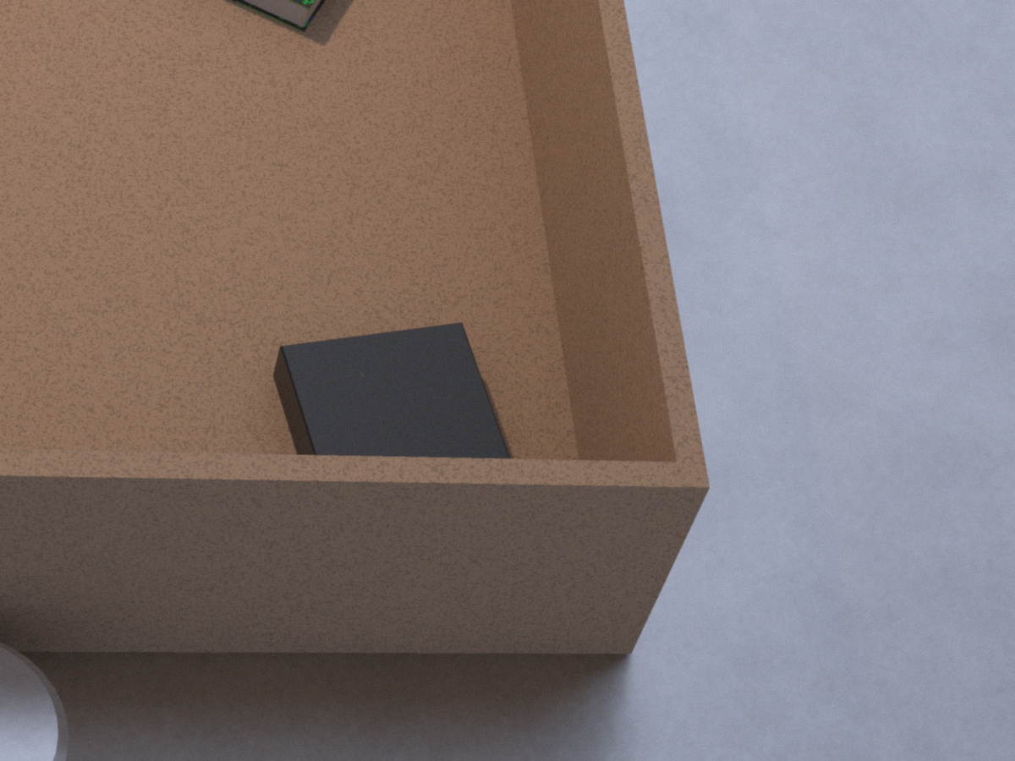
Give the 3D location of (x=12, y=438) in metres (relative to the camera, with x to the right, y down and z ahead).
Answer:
(-0.193, 0.023, 1.148)

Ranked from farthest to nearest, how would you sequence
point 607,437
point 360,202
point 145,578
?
point 360,202, point 607,437, point 145,578

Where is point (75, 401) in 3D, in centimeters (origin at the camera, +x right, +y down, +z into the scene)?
(-17.0, 0.8, 116.3)

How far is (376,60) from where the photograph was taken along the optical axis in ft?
4.26

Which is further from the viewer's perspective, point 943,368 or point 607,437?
point 943,368

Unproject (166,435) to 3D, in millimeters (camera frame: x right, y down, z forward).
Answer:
(-135, 22, 1163)

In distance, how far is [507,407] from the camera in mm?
1204

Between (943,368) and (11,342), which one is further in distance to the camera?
(943,368)

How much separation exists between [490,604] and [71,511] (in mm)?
172

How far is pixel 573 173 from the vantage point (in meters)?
1.22

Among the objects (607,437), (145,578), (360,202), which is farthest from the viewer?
(360,202)

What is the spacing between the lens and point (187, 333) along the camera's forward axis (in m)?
1.19

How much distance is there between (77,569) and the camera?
1.05m

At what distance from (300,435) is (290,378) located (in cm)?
2.3

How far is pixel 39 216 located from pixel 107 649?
204mm

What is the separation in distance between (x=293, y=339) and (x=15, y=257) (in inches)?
4.61

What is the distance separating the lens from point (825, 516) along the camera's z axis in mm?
1209

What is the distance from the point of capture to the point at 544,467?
104.7 centimetres

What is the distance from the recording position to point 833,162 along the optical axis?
4.339ft

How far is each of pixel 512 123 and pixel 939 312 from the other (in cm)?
20.4

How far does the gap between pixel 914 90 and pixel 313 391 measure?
35.7 centimetres

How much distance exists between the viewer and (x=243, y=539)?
105.0 cm
